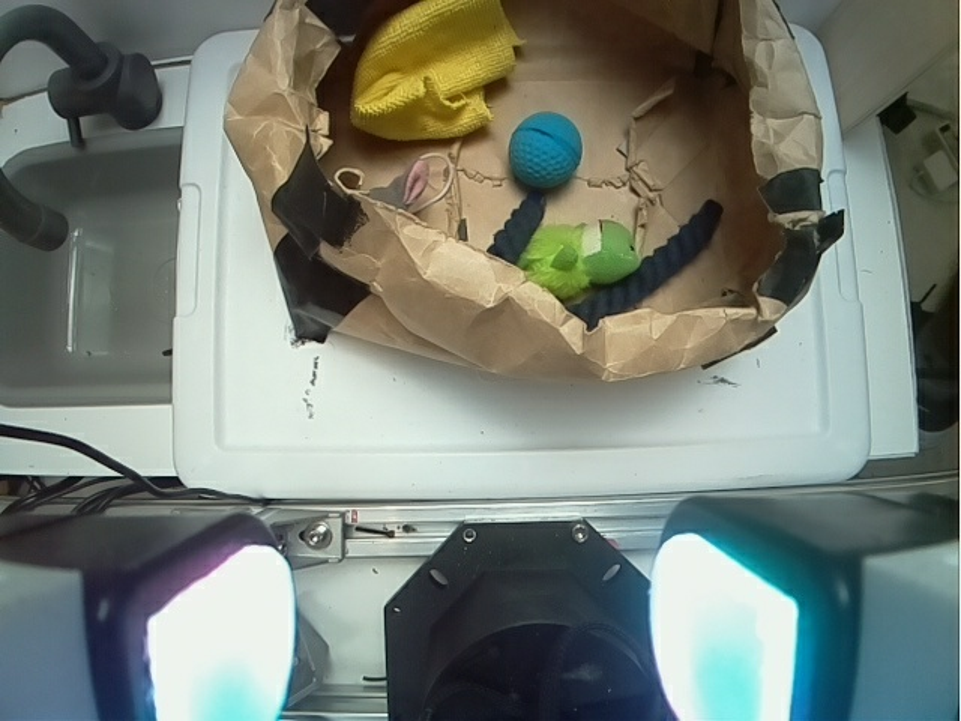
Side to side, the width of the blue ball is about 4.0 centimeters.
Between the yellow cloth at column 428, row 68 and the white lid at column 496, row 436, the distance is 21.5 centimeters.
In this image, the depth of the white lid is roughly 28.5 centimeters.
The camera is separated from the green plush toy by 26.3 centimeters.
